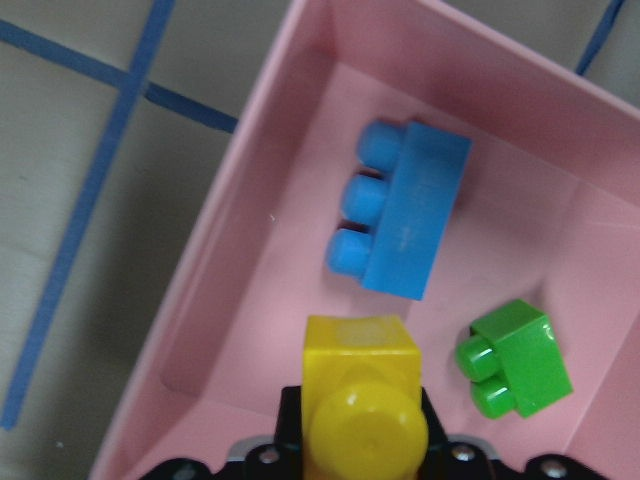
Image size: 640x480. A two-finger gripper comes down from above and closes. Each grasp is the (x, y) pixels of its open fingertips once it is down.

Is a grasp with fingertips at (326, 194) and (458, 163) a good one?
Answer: No

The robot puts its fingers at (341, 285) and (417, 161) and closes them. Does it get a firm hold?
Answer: No

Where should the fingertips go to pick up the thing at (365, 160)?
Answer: [[316, 201], [446, 229]]

